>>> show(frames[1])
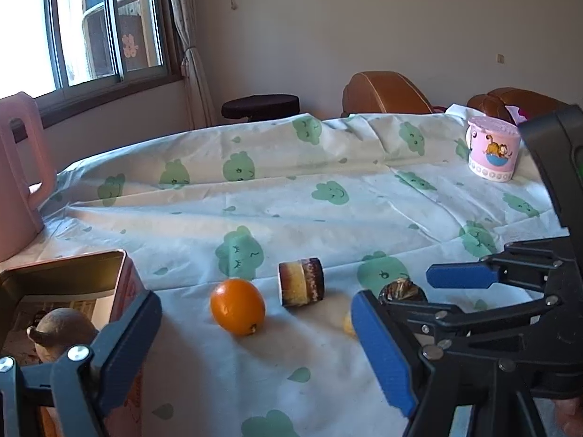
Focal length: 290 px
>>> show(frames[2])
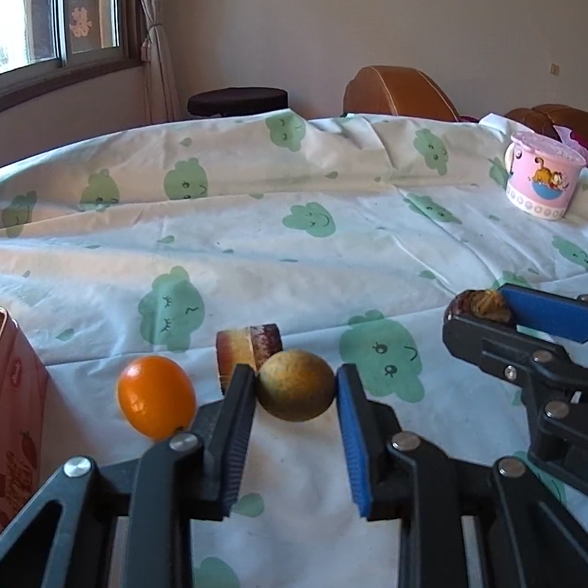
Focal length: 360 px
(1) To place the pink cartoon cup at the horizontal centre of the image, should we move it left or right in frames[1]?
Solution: Left.
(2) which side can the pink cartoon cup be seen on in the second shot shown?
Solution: Right.
